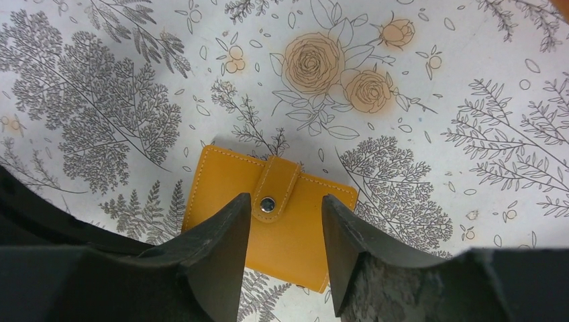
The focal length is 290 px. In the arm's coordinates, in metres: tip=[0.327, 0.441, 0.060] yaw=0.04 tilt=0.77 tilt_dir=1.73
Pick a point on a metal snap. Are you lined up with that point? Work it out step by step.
Metal snap: at (267, 202)
Going straight down, the gripper lands at: (292, 187)
Gap right in the image ≈ -0.015 m
Gap up in the image ≈ -0.008 m
Image right, in the arm's axes = (cos(yaw), sin(yaw)) = (cos(0.04), sin(0.04)) = (0.999, 0.040)
Image up, in the arm's axes = (-sin(yaw), cos(yaw)) = (-0.040, 0.999)
Move = gap right · image right + gap up · image up = -0.015 · (0.999, 0.040) + (-0.008) · (-0.040, 0.999) = (-0.015, -0.009) m
New position = tip + move = (0.327, 0.441) + (-0.015, -0.009) = (0.312, 0.432) m
Length of the move = √((-0.015)² + (-0.009)²) = 0.017 m
Lined up (within 0.02 m)? 0.017 < 0.02, so yes
